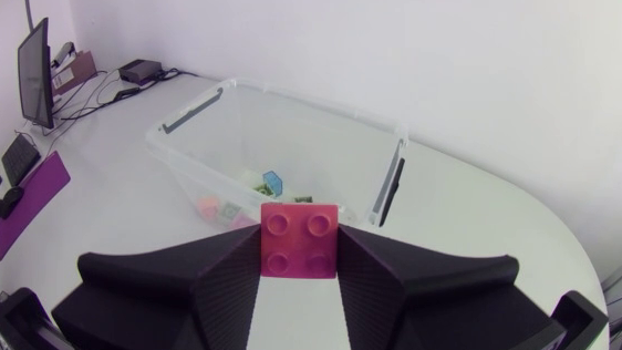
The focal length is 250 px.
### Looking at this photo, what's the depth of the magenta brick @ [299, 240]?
0.098 meters.

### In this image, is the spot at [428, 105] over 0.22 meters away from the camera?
Yes.

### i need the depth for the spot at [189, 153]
0.333 meters.

